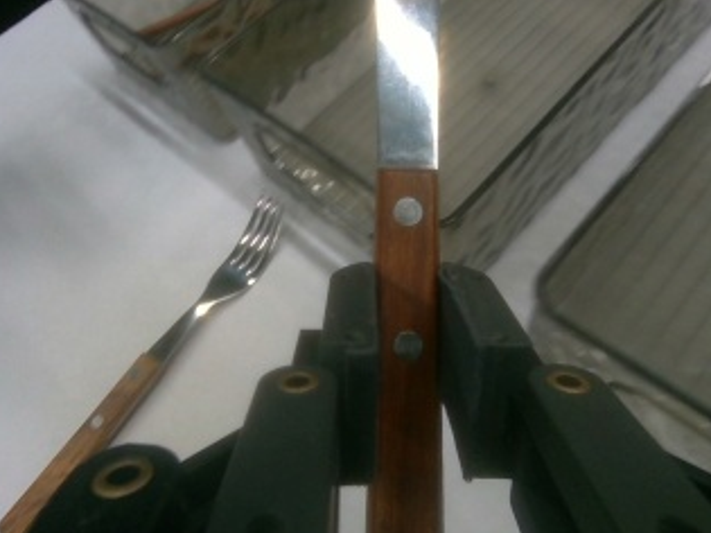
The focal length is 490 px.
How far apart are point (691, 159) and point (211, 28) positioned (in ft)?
0.85

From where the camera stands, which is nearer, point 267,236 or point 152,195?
point 267,236

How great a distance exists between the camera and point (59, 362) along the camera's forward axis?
0.27 m

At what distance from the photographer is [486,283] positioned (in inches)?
3.48

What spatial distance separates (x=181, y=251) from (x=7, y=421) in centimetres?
12.3

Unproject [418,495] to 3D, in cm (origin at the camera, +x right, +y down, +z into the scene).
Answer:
(1.1, 4.0, 8.4)

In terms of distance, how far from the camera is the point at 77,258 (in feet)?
0.98

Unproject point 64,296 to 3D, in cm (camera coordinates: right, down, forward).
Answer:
(-16.9, 1.8, 28.7)

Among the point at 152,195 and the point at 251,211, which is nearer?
the point at 251,211

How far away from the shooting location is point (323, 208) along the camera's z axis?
0.26 m

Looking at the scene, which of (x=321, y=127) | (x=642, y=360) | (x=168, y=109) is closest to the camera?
(x=642, y=360)

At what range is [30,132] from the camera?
1.208 ft

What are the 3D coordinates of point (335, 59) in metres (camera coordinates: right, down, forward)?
(-0.012, -0.126, 0.300)

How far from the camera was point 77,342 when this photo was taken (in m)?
0.27

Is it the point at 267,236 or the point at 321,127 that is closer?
the point at 267,236

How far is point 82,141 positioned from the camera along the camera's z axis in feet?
1.15

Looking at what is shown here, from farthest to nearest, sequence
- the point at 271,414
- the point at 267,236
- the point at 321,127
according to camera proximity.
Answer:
the point at 321,127, the point at 267,236, the point at 271,414

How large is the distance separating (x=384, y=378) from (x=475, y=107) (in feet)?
0.79

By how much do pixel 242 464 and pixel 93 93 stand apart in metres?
0.40

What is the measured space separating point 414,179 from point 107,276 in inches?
10.08

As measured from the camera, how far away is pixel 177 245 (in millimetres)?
288

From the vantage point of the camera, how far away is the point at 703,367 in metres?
0.20

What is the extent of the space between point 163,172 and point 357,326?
28.3 cm
